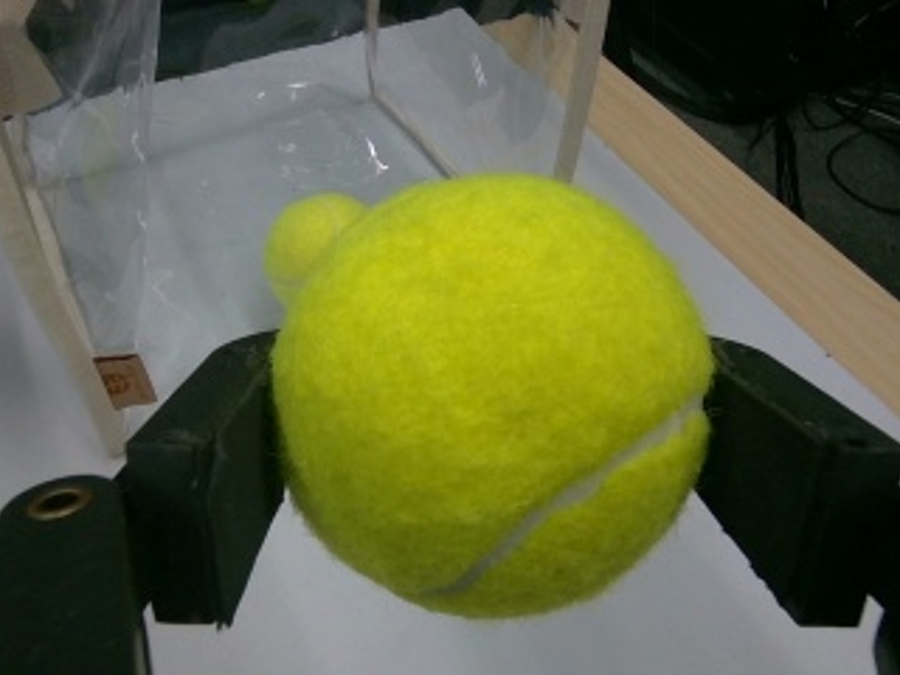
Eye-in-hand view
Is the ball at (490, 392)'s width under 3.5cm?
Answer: No.
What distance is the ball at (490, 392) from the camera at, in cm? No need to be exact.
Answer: I'd estimate 7cm.
